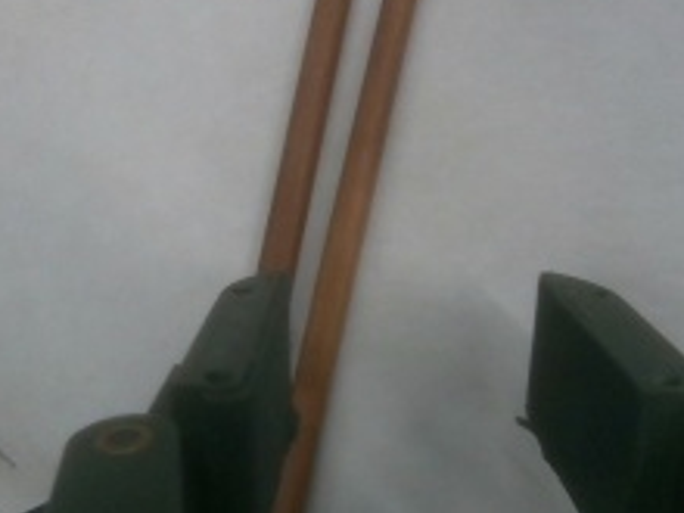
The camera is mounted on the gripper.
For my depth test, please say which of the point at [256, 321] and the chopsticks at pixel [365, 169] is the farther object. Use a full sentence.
Looking at the point at [256, 321] and the chopsticks at pixel [365, 169], the one further back is the chopsticks at pixel [365, 169].
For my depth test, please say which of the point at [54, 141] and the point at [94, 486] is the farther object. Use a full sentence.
Looking at the point at [54, 141] and the point at [94, 486], the one further back is the point at [54, 141].
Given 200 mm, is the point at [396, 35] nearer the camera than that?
yes
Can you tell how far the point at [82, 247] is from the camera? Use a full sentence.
The distance from the camera to the point at [82, 247] is 127 mm.
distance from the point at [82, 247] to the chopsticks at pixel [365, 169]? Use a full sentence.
The straight-line distance between the point at [82, 247] and the chopsticks at pixel [365, 169] is 55 mm.
